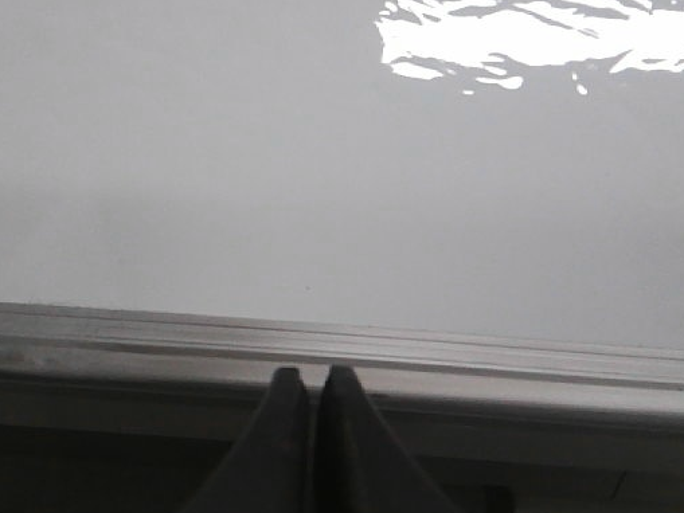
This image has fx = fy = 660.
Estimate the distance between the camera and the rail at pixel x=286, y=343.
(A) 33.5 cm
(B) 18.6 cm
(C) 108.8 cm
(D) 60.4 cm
B

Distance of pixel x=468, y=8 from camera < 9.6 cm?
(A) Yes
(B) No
B

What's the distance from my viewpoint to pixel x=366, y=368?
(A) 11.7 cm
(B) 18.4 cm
B

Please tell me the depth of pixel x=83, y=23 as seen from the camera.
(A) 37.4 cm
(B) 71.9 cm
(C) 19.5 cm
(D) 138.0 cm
C

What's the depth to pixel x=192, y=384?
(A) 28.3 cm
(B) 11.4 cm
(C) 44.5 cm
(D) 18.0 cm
D

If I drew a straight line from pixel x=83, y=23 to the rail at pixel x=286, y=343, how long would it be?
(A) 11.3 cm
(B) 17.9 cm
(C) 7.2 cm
A

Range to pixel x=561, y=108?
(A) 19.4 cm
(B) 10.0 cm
A

